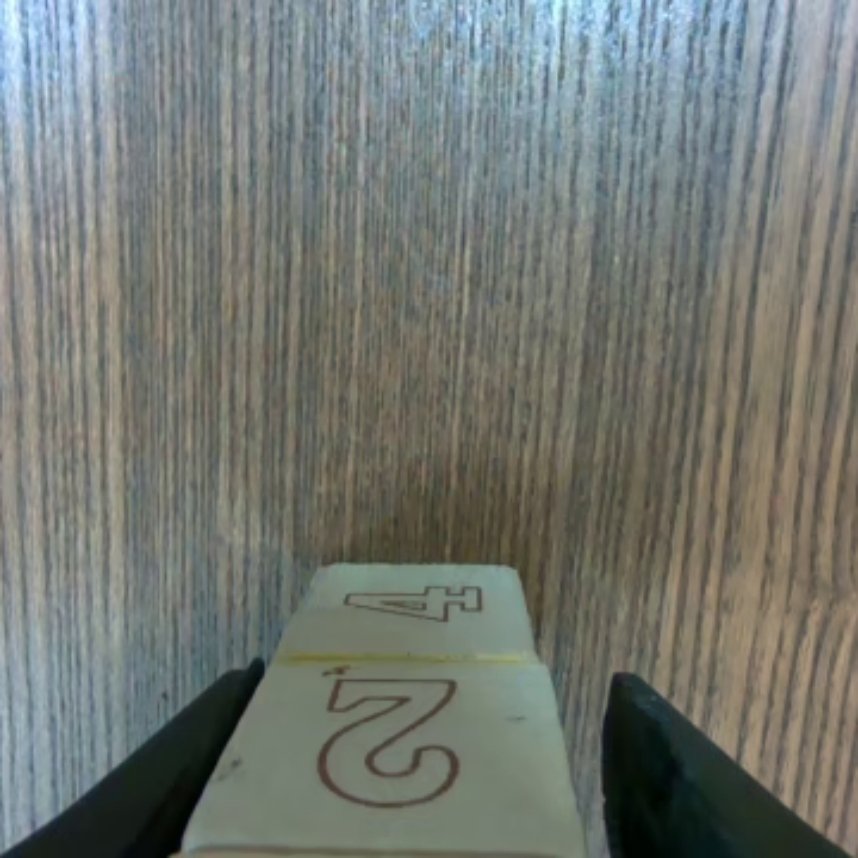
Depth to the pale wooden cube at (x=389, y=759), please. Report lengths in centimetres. 6.4cm
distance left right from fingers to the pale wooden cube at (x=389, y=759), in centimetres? left 0.3cm
